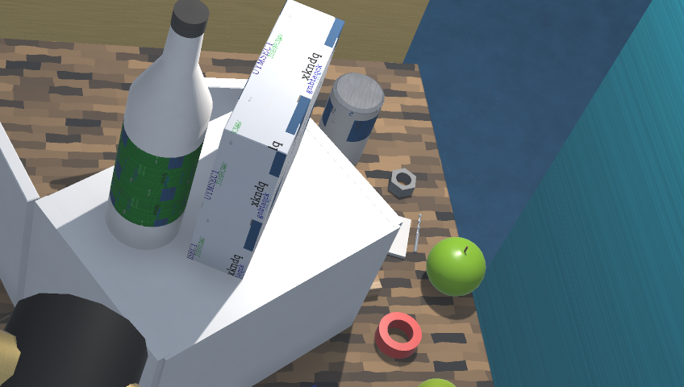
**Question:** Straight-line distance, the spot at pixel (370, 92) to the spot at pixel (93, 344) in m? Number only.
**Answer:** 0.76

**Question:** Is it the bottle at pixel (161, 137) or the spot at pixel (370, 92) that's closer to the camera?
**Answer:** bottle at pixel (161, 137)

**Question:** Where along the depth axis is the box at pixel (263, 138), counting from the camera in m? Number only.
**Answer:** 1.15

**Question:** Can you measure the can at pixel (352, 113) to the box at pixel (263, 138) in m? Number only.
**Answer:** 0.46

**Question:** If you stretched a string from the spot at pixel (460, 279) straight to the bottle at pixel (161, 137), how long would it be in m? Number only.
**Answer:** 0.53

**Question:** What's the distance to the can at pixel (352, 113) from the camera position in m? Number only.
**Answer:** 1.60

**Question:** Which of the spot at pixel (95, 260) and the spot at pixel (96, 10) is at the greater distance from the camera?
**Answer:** spot at pixel (96, 10)

